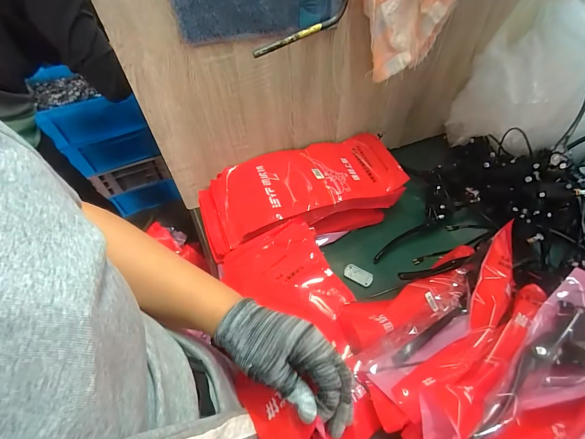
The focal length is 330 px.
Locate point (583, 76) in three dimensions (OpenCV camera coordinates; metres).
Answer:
(0.489, -0.240, 0.556)

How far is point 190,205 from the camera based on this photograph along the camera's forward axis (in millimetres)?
690

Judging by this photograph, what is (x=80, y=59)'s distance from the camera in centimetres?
65.6

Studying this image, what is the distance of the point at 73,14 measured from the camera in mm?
617

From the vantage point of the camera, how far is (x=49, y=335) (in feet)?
0.414

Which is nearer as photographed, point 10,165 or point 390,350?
point 10,165

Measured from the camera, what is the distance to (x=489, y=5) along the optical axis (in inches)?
22.43

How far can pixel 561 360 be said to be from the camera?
38.7 cm

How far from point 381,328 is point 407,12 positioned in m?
0.465

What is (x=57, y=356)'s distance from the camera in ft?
0.414

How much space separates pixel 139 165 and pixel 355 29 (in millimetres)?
1171

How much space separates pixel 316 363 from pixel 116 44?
17.93 inches

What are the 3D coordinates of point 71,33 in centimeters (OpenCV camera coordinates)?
(-43.4, -36.5, 63.2)

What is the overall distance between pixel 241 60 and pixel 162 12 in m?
0.124

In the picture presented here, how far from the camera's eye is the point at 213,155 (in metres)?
0.609

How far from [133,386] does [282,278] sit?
1.287 ft

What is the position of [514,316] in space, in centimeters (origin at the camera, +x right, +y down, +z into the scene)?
(29.9, 13.0, 44.2)

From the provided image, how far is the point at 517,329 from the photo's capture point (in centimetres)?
43.5

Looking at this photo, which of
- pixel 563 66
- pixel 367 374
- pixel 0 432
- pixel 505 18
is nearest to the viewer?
pixel 0 432

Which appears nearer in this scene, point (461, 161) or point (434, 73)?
point (434, 73)

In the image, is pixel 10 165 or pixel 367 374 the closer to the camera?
pixel 10 165

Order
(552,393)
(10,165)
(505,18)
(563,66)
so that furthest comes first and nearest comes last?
(505,18)
(563,66)
(552,393)
(10,165)

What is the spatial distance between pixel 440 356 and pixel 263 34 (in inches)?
19.95
